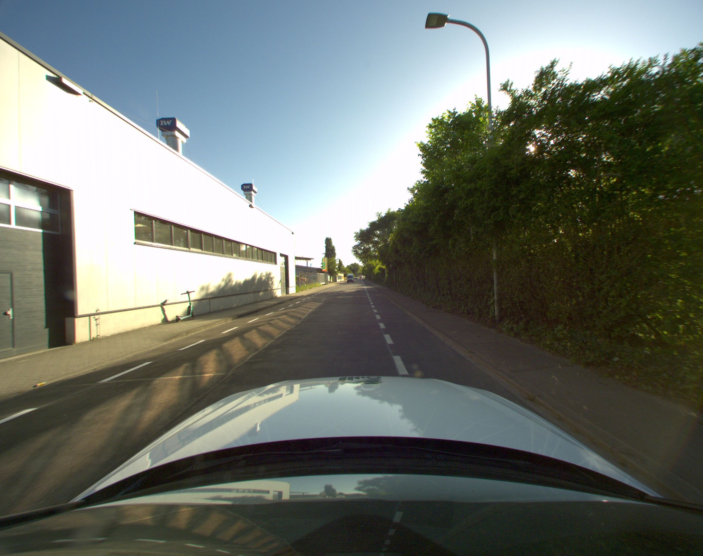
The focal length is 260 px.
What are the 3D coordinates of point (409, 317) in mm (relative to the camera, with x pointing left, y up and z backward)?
(-1976, -1499, -9835)

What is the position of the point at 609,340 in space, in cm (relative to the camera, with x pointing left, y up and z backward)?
(-404, -100, -420)

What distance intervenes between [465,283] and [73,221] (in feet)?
39.4

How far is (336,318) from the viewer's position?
31.0ft

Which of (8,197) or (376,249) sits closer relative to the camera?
(8,197)

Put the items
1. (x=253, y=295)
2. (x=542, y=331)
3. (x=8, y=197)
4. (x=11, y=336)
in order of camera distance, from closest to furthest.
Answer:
(x=542, y=331) < (x=11, y=336) < (x=8, y=197) < (x=253, y=295)

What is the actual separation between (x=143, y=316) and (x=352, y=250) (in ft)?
89.8

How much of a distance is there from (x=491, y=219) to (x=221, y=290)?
14141 mm

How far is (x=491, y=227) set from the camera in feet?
22.2

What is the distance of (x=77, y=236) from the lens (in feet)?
24.6

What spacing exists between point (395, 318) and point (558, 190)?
237 inches

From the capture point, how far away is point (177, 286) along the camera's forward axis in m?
11.5

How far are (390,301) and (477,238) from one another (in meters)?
8.67

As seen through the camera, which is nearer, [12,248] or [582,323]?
[582,323]

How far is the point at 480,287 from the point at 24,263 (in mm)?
12279

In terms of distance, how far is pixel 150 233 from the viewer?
10.2m

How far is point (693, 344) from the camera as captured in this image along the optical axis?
3.24 m

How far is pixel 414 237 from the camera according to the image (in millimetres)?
11685

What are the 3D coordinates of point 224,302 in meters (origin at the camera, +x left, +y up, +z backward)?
(7.68, -1.49, -15.27)

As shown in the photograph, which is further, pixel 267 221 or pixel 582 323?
pixel 267 221

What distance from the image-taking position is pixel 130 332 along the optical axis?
858 cm

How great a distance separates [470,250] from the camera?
8791 mm

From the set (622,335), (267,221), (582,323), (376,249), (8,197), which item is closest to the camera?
(622,335)
